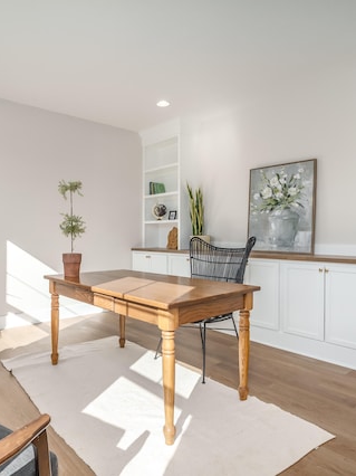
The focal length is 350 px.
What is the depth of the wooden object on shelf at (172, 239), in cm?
472.7
